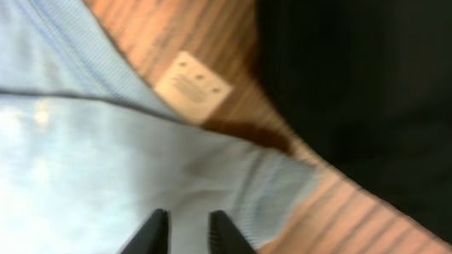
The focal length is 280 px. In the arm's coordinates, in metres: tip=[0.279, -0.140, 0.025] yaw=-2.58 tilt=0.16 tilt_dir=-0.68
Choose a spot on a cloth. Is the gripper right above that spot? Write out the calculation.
Cloth: at (59, 152)
Spot straight below the gripper: (192, 178)
Gap right in the image: about -0.064 m
Gap up in the image: about 0.009 m
Image right, in the arm's axes = (cos(yaw), sin(yaw)) = (cos(-2.58), sin(-2.58)) = (-0.846, -0.533)
Image up, in the arm's axes = (-sin(yaw), cos(yaw)) = (0.533, -0.846)
Move = gap right * image right + gap up * image up = -0.064 * (-0.846, -0.533) + 0.009 * (0.533, -0.846) = (0.059, 0.026) m
Target = tip + move = (0.279, -0.140) + (0.059, 0.026) = (0.338, -0.114) m
Distance to move = sqrt(0.059^2 + 0.026^2) = 0.064 m
Lined up (within 0.02 m)? 0.064 >= 0.02, so no
